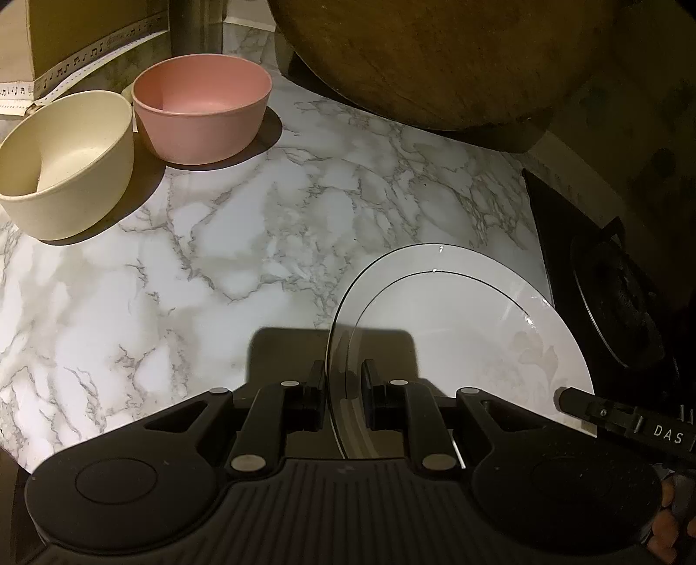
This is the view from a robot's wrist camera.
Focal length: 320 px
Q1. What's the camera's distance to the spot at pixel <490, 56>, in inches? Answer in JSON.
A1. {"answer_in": 10}

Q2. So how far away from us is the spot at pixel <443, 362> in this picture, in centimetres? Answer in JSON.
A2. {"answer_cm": 19}

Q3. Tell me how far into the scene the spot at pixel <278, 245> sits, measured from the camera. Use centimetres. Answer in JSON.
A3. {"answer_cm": 21}

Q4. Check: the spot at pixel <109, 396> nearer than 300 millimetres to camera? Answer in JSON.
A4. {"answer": true}

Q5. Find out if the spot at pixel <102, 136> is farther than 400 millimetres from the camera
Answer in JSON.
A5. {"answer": false}

